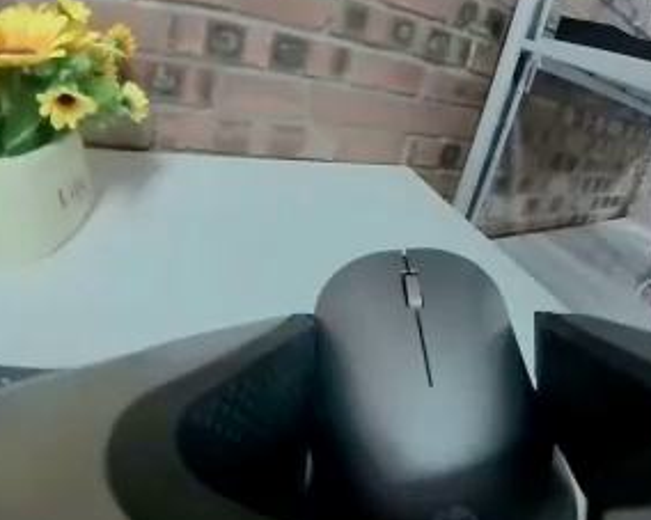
the black mouse at pixel (x=420, y=434) / the point at (x=553, y=37) distance	24.7 in
the black mouse at pixel (x=420, y=434) vs the point at (x=159, y=289) nearer camera	the black mouse at pixel (x=420, y=434)
line length the point at (x=475, y=30) to the point at (x=179, y=62)	17.0 in
closer: the point at (x=475, y=30) or the point at (x=361, y=438)	the point at (x=361, y=438)
depth offset the point at (x=553, y=37) relative to the point at (x=163, y=365)	13.4 in
distance from the point at (x=159, y=289) to the point at (x=361, y=438)	8.5 in
